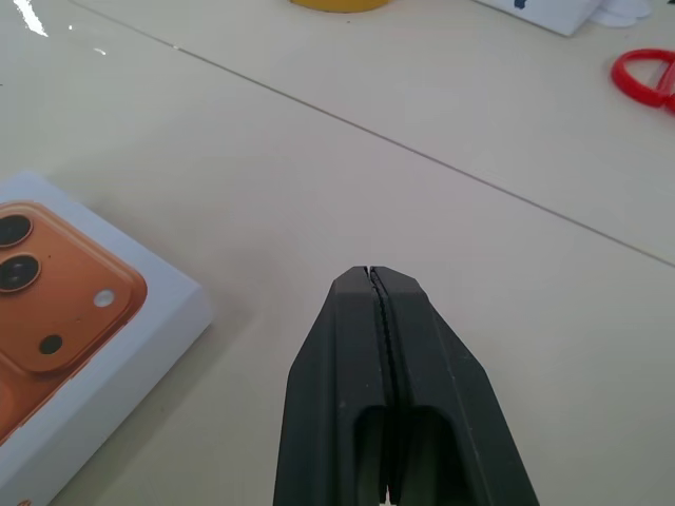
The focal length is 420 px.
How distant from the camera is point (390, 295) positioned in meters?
0.076

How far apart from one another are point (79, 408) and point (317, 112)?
0.201 meters

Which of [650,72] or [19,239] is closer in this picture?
[19,239]

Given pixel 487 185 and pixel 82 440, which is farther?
pixel 487 185

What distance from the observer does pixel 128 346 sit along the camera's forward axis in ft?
0.421

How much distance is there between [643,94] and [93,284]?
0.346 meters

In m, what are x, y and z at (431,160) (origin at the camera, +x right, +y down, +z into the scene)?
(0.056, -0.052, 0.235)

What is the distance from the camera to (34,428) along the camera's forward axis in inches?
4.40

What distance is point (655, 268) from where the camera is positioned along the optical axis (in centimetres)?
20.0

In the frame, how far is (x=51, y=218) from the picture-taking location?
0.154 metres

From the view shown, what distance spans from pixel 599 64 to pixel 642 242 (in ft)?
0.582

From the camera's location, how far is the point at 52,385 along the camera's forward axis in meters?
0.119

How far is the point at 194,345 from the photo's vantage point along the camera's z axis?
157 millimetres

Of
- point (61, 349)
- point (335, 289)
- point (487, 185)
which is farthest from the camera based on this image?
point (487, 185)

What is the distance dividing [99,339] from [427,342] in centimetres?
10.8

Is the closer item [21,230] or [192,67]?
[21,230]

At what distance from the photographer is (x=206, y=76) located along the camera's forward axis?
27.3cm

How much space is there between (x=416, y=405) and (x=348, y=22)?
1.111ft

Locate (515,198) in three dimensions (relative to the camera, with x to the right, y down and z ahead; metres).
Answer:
(0.097, -0.029, 0.221)

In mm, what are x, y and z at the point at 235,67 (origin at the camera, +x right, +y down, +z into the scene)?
(-66, -126, 282)

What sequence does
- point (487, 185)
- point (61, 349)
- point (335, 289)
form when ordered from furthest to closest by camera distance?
point (487, 185) > point (61, 349) > point (335, 289)

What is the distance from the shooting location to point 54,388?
11.8cm
